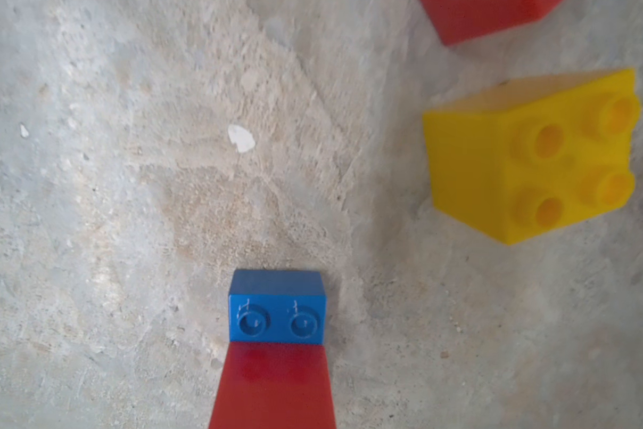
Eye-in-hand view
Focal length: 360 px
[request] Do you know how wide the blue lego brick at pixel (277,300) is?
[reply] 0.031 metres
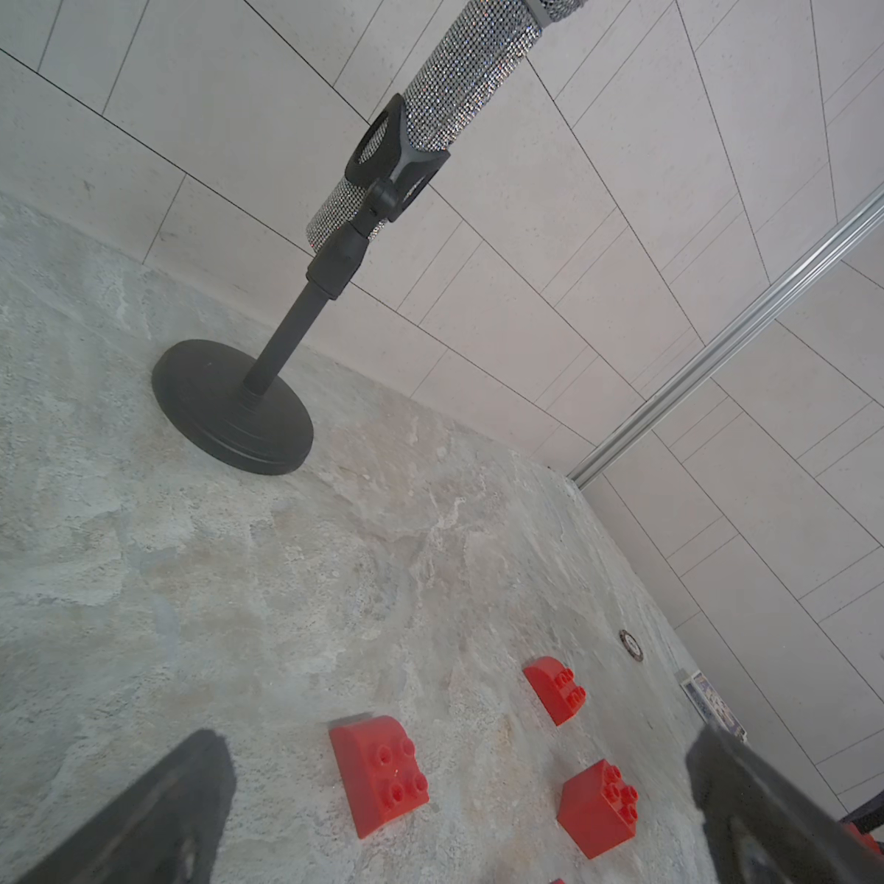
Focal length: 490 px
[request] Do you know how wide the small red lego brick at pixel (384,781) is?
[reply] 0.034 metres
